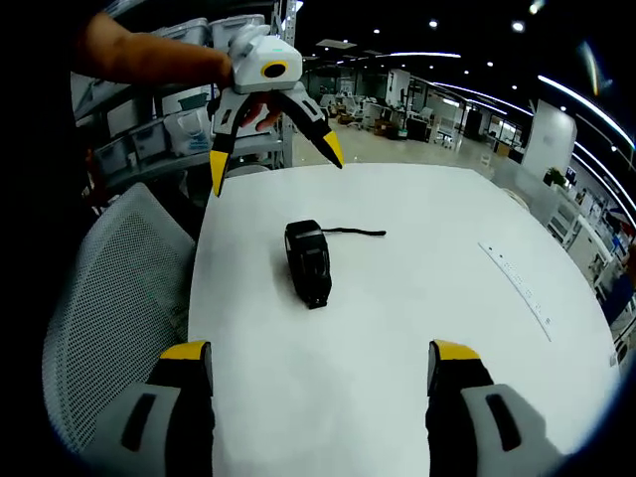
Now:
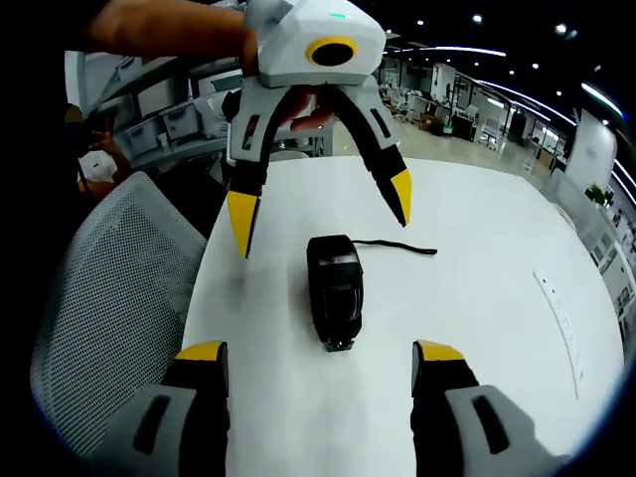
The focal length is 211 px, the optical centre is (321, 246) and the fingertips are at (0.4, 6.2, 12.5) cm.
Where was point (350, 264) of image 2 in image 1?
[318, 236]
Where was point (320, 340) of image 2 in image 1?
[302, 300]
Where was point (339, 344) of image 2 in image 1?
[316, 300]
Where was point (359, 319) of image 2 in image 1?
[329, 279]
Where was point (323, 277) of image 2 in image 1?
[299, 247]
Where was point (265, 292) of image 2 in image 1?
[253, 275]
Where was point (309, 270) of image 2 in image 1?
[288, 247]
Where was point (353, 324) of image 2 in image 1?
[325, 283]
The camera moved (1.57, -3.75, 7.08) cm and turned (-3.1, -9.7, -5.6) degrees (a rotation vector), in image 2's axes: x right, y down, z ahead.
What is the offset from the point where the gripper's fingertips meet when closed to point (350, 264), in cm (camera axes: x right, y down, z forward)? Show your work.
Same point in image 1: (318, 236)
Lens distortion: small
Without the rotation = (318, 236) rotated by (3.1, 9.7, 5.6) degrees = (356, 226)
Parallax in y = 226 − 264 = -38 px
Pixels from centre = 226 − 246 = -20 px
Depth = (focal length × move down − pixels from centre × move ahead) / parallax = (211 × (-3.75) − (-20) × 7.08) / (-38) = (-791.25 − (-141.6)) / (-38) = -649.65 / (-38) = 17.1 cm
Right of the camera = (x − centre x) × depth / focal length = (350 − 321) × 17.1 / 211 = 2.4 cm
Down from the camera = (y − centre y) × depth / focal length = (264 − 246) × 17.1 / 211 = 1.5 cm
From the fingertips = (right, down, depth) − fingertips = (2.4, 1.5, 17.1) − (0.4, 6.2, 12.5) = (2.0, -4.7, 4.6) cm
Between the fingers? no
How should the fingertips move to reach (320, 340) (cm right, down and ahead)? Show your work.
Same point in image 1: (302, 300)
Lens distortion: too large to triangulate
Estimated depth ≈ 19.8 cm
Right of the camera ≈ -0.1 cm
Down from the camera ≈ 9.5 cm
From the fingertips = (right, down, depth) − fingertips = (-0.1, 9.5, 19.8) − (0.4, 6.2, 12.5) = (-0.5, 3.3, 7.3) cm
Between the fingers? no
